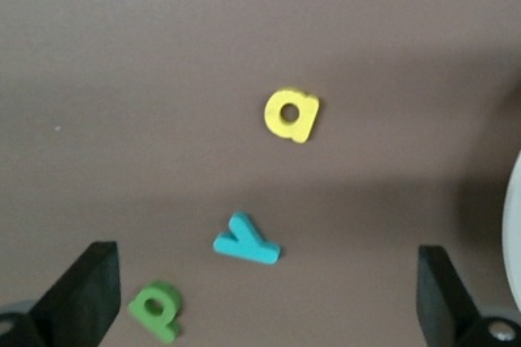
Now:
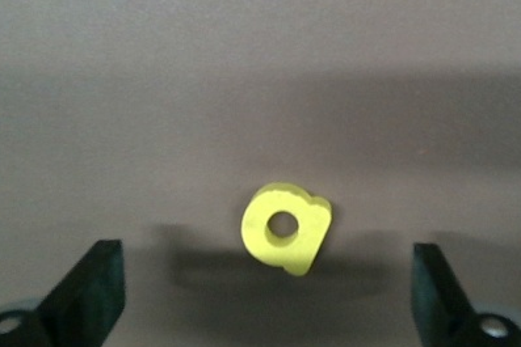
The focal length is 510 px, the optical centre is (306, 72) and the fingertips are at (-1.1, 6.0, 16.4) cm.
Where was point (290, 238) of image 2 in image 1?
[294, 120]
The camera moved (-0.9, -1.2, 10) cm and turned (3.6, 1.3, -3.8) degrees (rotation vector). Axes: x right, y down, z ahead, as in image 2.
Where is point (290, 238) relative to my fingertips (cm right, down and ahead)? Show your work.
Match in image 1: (294, 120)
Lens distortion: small
With the camera's turn undone = (294, 120) rotated by (-3.6, -1.3, 3.8) degrees = (278, 151)
Parallax in y = 151 − 238 = -87 px
Pixels from centre = 151 − 72 = 79 px
Depth = (focal length × move down − pixels from centre × move ahead) ÷ parallax = (510 × (-1.2) − 79 × 10) ÷ (-87) = (-612 − 790) ÷ (-87) = -1402 ÷ (-87) = 16.1 cm
Right of the camera = (x − centre x) × depth ÷ focal length = (290 − 306) × 16.1 ÷ 510 = -0.5 cm
Down from the camera = (y − centre y) × depth ÷ focal length = (238 − 72) × 16.1 ÷ 510 = 5.2 cm
Offset = (right, down, depth) − fingertips = (-0.5, 5.2, 16.1) − (-1.1, 6.0, 16.4) = (0.6, -0.8, -0.3) cm
Between the fingers? yes
